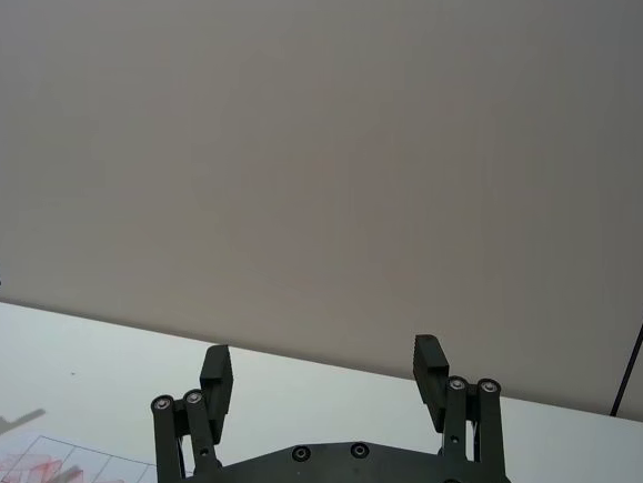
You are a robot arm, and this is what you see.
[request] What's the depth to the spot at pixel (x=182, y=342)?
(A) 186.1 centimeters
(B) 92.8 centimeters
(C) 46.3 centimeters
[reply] (C) 46.3 centimeters
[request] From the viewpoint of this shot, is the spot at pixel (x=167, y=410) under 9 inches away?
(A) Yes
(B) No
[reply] (A) Yes
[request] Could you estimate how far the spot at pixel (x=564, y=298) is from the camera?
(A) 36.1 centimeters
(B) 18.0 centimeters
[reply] (A) 36.1 centimeters
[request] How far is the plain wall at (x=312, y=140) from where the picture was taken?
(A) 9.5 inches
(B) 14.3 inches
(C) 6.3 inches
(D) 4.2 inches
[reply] (B) 14.3 inches
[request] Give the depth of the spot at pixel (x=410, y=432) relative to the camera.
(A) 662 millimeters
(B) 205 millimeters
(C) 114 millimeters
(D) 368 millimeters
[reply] (D) 368 millimeters
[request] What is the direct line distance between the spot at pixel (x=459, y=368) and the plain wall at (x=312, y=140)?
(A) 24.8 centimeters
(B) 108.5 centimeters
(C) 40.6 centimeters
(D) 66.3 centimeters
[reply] (A) 24.8 centimeters
